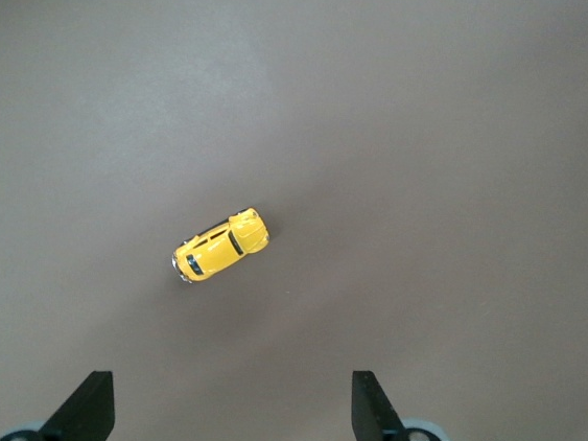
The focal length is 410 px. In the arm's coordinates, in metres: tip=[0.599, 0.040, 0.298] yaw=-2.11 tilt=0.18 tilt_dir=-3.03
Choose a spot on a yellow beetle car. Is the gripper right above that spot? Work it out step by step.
Yellow beetle car: at (240, 235)
Where the gripper would land: (220, 219)
Error right in the picture ≈ 0.021 m
Error up in the picture ≈ -0.014 m
Picture right, in the arm's axes = (cos(yaw), sin(yaw)) = (cos(-2.11), sin(-2.11)) = (-0.513, -0.858)
Picture up, in the arm's axes = (-sin(yaw), cos(yaw)) = (0.858, -0.513)
Move = error right * picture right + error up * picture up = 0.021 * (-0.513, -0.858) + (-0.014) * (0.858, -0.513) = (-0.023, -0.011) m
Target = tip + move = (0.599, 0.040) + (-0.023, -0.011) = (0.576, 0.029) m
Distance to move = sqrt((-0.023)^2 + (-0.011)^2) = 0.025 m
Lined up (within 0.02 m)? 0.025 >= 0.02, so no
